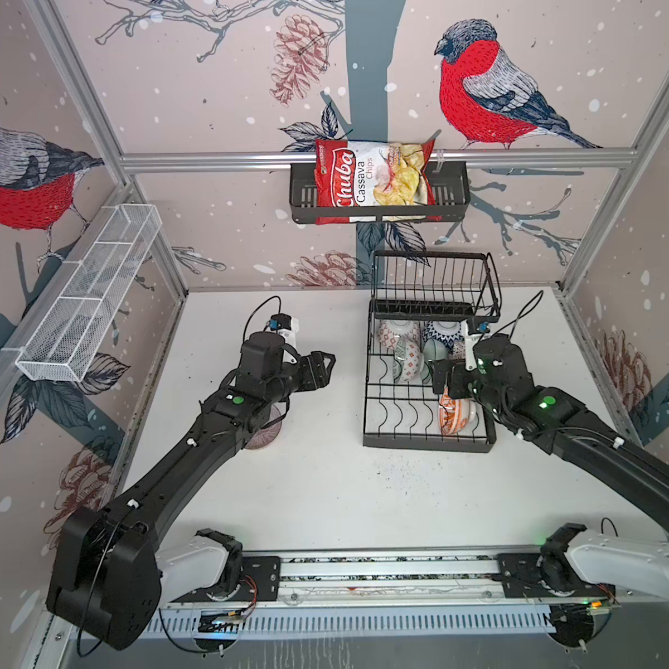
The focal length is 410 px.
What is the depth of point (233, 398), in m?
0.600
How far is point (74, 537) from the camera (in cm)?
40.8
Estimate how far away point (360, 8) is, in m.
0.759
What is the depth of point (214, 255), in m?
1.193
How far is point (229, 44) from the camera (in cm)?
79.9
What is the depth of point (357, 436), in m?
0.928
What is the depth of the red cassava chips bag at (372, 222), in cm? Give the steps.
Physical span ~ 24.5 cm
Edge pixels: (317, 223), (426, 220)
Apparent span = sqrt((426 - 317)**2 + (223 - 220)**2) = 109 px
Distance = focal length * physical span / apparent span = 410 * 24.5 / 109 = 92.2 cm
